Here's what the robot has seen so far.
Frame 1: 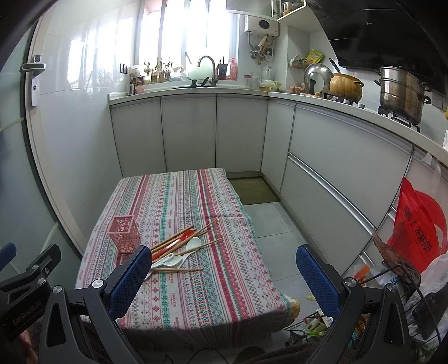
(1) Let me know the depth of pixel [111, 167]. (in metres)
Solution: 1.07 m
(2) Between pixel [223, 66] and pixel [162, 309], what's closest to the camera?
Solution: Pixel [162, 309]
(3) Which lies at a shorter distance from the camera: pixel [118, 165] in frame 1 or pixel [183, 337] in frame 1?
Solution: Pixel [183, 337] in frame 1
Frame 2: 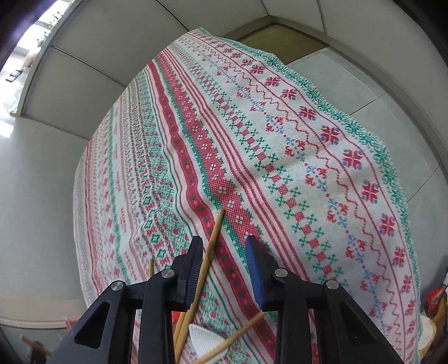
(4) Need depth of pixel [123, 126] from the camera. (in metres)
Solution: 0.28 m
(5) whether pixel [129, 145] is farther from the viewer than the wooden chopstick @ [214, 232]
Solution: Yes
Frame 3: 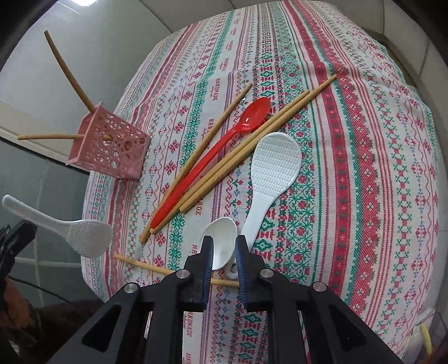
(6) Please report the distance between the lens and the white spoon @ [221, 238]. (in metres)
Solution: 0.15 m
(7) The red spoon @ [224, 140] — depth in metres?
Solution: 0.16 m
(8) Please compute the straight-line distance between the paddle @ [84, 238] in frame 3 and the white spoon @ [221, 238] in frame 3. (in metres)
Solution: 0.14 m
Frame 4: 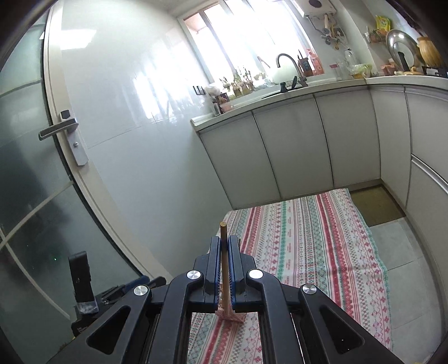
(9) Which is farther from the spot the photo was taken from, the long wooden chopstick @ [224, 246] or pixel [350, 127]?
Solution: Pixel [350, 127]
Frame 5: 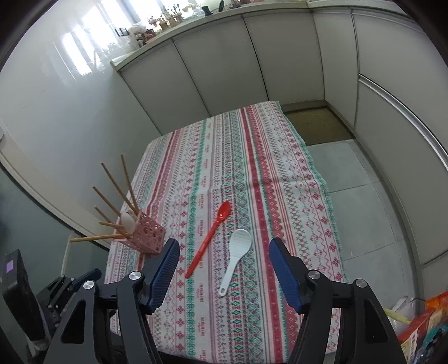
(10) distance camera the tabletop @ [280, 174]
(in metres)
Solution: 0.39 m
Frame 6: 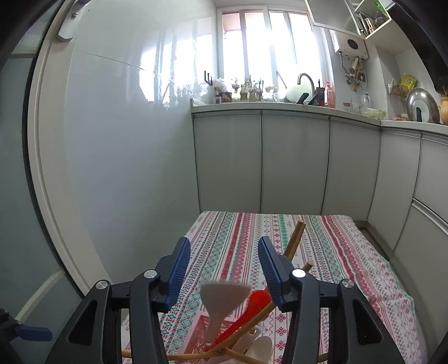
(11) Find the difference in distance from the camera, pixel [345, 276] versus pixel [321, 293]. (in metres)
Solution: 0.24 m
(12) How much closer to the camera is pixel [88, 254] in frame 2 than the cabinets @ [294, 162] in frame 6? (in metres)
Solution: 0.64 m
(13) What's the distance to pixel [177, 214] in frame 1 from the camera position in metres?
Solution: 0.65 m
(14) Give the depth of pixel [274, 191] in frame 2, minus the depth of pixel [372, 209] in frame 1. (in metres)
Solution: -0.33 m
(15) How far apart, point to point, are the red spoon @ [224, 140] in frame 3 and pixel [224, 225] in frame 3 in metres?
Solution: 0.08 m
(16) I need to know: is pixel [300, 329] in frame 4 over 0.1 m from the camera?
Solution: No
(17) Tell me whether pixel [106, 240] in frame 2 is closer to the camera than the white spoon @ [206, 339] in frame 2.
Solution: No
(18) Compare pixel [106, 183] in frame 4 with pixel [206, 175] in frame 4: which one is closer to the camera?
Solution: Pixel [106, 183] in frame 4
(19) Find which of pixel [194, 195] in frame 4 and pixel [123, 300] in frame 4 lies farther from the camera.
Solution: Pixel [194, 195] in frame 4
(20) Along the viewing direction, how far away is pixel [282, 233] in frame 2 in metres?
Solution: 0.12 m
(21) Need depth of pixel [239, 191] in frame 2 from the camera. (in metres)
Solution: 0.14 m
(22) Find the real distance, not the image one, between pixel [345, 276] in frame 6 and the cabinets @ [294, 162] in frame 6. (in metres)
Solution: 0.74 m
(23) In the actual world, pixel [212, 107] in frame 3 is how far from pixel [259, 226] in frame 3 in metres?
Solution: 0.15 m
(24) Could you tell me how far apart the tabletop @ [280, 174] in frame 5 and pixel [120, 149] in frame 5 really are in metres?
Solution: 0.83 m
